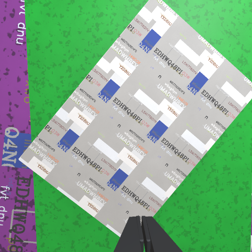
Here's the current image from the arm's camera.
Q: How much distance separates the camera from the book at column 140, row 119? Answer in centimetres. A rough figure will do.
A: around 22cm
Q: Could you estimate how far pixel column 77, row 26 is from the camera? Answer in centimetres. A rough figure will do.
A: around 24cm
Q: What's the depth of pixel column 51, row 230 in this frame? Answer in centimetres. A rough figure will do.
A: around 25cm
